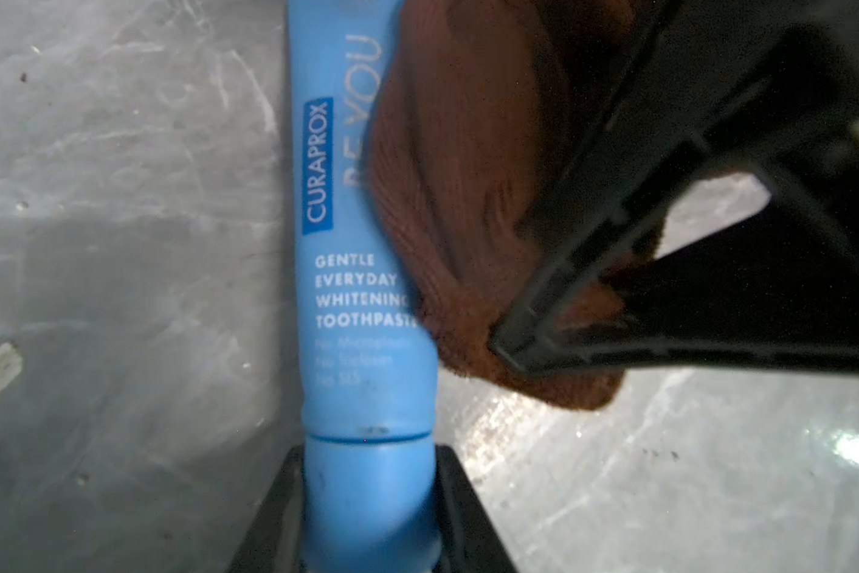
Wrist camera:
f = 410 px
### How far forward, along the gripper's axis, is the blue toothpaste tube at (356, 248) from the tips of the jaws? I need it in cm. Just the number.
1.6

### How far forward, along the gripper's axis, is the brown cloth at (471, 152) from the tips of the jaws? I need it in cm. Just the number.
2.1

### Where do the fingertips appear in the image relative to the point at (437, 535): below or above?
above

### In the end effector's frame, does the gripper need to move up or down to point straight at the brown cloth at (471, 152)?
up

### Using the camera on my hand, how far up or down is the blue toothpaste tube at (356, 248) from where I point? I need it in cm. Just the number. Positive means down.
-4.5

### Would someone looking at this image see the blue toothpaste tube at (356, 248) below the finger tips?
no

